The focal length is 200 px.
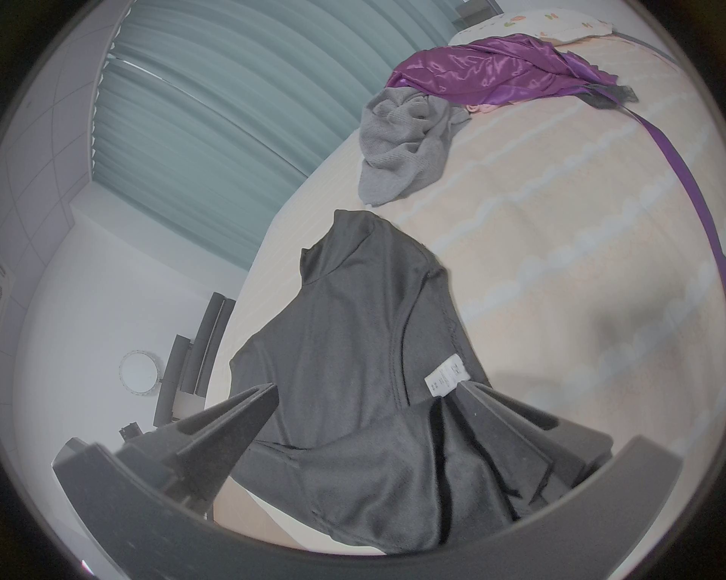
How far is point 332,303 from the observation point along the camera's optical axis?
0.878ft

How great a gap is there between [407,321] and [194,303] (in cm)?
272.8

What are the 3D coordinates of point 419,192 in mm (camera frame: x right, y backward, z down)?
(78, -243, -133)

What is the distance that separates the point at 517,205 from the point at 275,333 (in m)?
0.42

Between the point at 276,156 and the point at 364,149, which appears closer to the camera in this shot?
the point at 364,149

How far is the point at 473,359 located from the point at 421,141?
0.28 meters

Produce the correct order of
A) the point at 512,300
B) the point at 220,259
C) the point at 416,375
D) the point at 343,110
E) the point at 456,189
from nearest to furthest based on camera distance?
the point at 512,300
the point at 416,375
the point at 456,189
the point at 343,110
the point at 220,259

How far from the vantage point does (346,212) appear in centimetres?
33.3

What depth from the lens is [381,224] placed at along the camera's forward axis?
24.4 cm

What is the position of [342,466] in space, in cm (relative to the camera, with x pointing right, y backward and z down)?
(-1.8, -13.4, 15.3)

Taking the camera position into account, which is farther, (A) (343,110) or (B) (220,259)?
(B) (220,259)

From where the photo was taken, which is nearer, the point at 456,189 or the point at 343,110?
the point at 456,189

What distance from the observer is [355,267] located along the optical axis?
0.26 metres

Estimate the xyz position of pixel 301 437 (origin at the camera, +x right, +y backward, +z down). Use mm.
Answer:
(-74, -197, 178)

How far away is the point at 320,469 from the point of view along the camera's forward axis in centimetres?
14.6

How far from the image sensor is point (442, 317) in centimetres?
15.1

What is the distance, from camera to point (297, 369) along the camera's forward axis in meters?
0.27

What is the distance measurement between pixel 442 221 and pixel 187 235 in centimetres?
279.7

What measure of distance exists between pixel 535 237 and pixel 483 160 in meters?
0.13

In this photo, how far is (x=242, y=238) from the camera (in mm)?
2082

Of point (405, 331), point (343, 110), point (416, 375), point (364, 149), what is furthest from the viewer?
point (343, 110)

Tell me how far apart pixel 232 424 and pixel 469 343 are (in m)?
0.14

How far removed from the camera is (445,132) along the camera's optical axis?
240 millimetres
